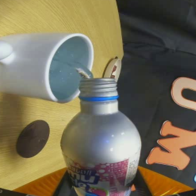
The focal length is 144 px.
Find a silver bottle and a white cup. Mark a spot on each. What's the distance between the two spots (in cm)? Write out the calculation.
Silver bottle: pixel (101, 142), depth ≈ 9.5 cm
White cup: pixel (24, 66), depth ≈ 8.5 cm
Gap across the image ≈ 8.1 cm
Depth gap = 9.5 - 8.5 = 1.0 cm
Straight-line distance = √(gap across the image² + depth gap²) = √(8.1² + 1.0²) = 8.2 cm
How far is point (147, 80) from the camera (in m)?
0.78
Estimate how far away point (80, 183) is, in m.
0.11
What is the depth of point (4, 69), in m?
0.09
